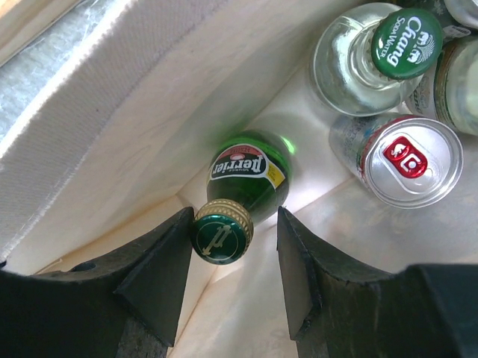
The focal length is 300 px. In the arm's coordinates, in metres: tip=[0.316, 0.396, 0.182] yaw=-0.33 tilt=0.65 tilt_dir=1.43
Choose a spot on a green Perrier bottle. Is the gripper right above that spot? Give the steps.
Green Perrier bottle: at (249, 171)
Spot straight below the gripper: (234, 214)
Offset right in the picture ≈ 0.004 m
Offset up in the picture ≈ 0.016 m
Picture right, in the arm's axes = (cos(yaw), sin(yaw)) = (cos(-0.33), sin(-0.33)) = (0.946, -0.324)
Picture up, in the arm's axes = (-sin(yaw), cos(yaw)) = (0.324, 0.946)
Move = offset right × picture right + offset up × picture up = 0.004 × (0.946, -0.324) + 0.016 × (0.324, 0.946) = (0.009, 0.014) m
New position = tip + move = (0.316, 0.396) + (0.009, 0.014) = (0.325, 0.410) m
Length of the move = √(0.009² + 0.014²) = 0.017 m
Lined up (within 0.02 m)? 0.017 < 0.02, so yes
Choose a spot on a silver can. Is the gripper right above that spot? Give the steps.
Silver can: at (405, 156)
Spot straight below the gripper: (234, 214)
Offset right in the picture ≈ 0.090 m
Offset up in the picture ≈ 0.027 m
Picture right, in the arm's axes = (cos(yaw), sin(yaw)) = (cos(-0.33), sin(-0.33)) = (0.946, -0.324)
Picture up, in the arm's axes = (-sin(yaw), cos(yaw)) = (0.324, 0.946)
Move = offset right × picture right + offset up × picture up = 0.090 × (0.946, -0.324) + 0.027 × (0.324, 0.946) = (0.094, -0.004) m
New position = tip + move = (0.316, 0.396) + (0.094, -0.004) = (0.410, 0.392) m
Length of the move = √(0.094² + (-0.004)²) = 0.094 m
Lined up (within 0.02 m)? 0.094 ≥ 0.02, so no
